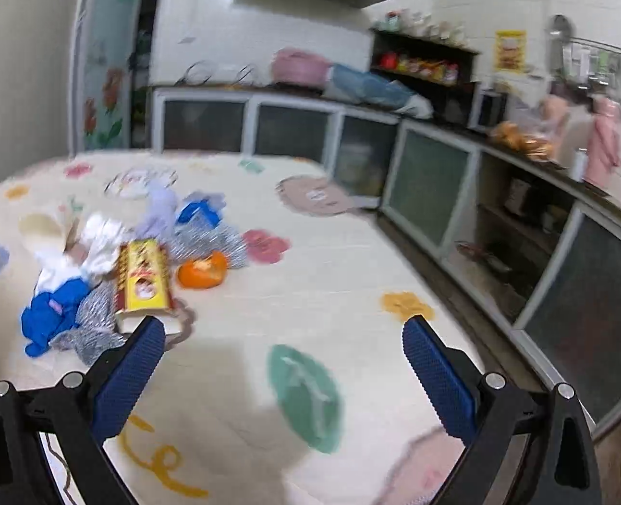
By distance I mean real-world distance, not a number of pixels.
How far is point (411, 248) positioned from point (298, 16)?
1.702 meters

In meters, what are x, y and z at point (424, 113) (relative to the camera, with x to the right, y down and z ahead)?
(0.858, -0.997, 1.875)

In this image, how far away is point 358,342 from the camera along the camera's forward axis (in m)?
0.289

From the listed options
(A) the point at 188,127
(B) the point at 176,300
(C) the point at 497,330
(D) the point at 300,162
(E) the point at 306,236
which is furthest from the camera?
(A) the point at 188,127

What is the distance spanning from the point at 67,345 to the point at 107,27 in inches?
99.69

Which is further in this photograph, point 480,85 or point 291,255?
point 480,85

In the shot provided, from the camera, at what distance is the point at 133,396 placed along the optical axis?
72mm

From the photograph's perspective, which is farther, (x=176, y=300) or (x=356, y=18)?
(x=356, y=18)

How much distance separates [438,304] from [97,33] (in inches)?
101.93

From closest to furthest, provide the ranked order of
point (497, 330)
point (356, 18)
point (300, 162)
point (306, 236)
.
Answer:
point (306, 236), point (300, 162), point (497, 330), point (356, 18)

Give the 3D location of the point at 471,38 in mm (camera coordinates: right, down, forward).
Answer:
(1200, -1479, 1457)

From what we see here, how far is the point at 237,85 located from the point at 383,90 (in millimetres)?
788

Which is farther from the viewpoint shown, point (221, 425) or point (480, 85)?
point (480, 85)

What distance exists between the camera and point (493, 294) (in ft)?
3.766

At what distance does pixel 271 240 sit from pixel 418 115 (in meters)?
1.870

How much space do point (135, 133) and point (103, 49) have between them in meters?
1.082

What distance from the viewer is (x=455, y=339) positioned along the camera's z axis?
31.6cm

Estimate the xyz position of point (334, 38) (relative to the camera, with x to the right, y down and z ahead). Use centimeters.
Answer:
(20.6, -151.0, 169.9)

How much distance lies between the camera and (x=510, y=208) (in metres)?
1.165

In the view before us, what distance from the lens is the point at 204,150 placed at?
1402mm

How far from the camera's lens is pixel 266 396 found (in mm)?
217

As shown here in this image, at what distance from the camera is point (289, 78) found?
1542 mm

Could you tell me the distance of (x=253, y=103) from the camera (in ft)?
4.290
